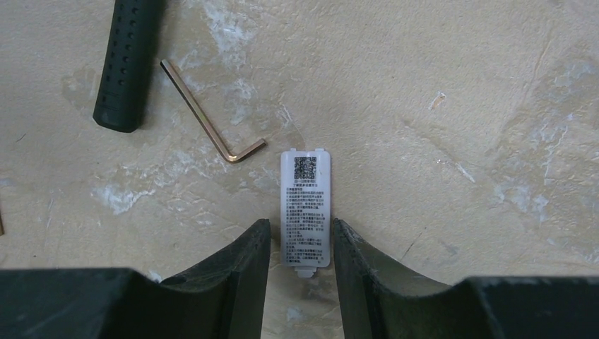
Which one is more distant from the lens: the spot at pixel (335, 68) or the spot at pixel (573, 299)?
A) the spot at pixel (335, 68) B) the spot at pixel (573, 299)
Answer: A
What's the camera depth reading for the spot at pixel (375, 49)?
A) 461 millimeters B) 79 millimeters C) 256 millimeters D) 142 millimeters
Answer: D
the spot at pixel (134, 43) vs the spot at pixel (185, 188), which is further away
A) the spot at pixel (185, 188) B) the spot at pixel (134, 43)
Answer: A
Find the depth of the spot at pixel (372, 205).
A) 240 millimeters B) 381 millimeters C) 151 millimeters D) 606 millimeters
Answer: C
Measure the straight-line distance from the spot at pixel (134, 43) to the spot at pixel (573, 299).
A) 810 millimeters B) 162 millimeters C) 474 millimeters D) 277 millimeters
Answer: B
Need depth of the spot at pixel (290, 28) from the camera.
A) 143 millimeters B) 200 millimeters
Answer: A
